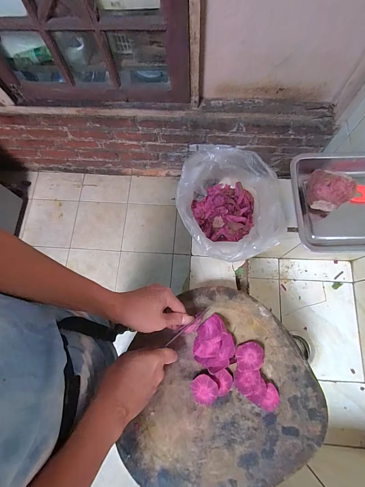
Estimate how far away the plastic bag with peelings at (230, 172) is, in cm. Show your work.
Opposite edges: (230, 146), (230, 262)
True size ≈ 25.4 cm
Size in the image = 262 − 146 = 116 px
Focal length ≈ 250 px
Depth = focal length × true size / size in the image = 250 × 25.4 / 116 = 54.7 cm
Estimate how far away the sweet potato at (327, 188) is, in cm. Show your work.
Opposite edges: (305, 191), (356, 191)
True size ≈ 11.7 cm
Size in the image = 356 − 305 = 51 px
Depth = focal length × true size / size in the image = 250 × 11.7 / 51 = 57.4 cm
